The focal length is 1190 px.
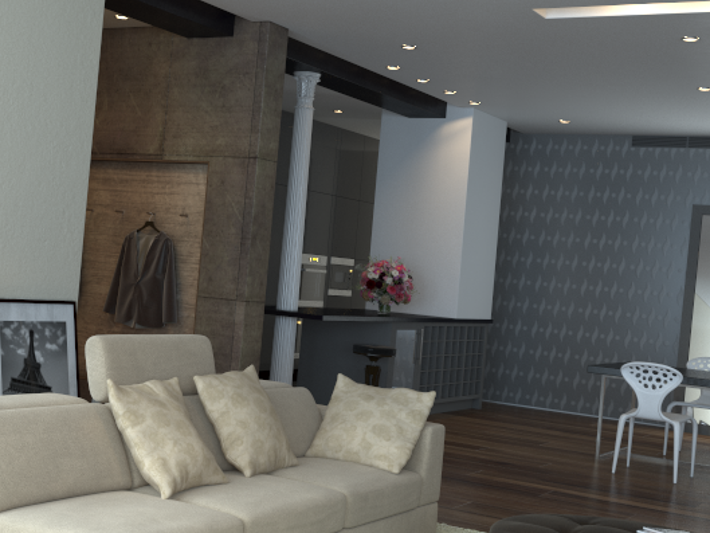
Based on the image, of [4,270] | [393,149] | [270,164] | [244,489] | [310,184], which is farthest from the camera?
[310,184]

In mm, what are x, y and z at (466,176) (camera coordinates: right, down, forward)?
(1075, -878, 11746)

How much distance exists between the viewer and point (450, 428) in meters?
10.6

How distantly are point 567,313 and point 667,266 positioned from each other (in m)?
1.16

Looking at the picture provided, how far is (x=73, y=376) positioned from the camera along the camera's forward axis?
259 inches

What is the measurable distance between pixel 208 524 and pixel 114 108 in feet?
17.7

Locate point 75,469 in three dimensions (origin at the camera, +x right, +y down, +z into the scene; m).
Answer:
(-1.01, 0.73, 4.24)

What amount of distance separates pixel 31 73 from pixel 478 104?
598 centimetres

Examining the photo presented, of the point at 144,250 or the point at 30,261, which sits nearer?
the point at 30,261

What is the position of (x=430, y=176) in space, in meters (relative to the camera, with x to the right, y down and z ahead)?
(0.74, -0.89, 11.92)

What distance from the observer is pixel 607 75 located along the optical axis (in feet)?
31.3

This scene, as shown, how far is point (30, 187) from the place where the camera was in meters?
6.28

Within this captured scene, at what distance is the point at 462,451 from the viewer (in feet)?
30.4

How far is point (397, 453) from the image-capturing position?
18.3ft

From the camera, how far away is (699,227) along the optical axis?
41.0ft

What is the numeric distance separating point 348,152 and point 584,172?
9.33 feet

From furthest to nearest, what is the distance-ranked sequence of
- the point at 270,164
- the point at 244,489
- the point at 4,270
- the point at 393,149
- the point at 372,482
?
the point at 393,149
the point at 270,164
the point at 4,270
the point at 372,482
the point at 244,489

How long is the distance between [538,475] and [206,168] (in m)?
3.19

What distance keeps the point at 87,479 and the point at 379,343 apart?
6431 millimetres

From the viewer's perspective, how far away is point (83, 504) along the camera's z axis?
410 cm

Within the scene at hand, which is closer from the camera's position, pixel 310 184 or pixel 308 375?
pixel 308 375

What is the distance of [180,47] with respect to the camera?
340 inches

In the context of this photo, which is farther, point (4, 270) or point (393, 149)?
point (393, 149)
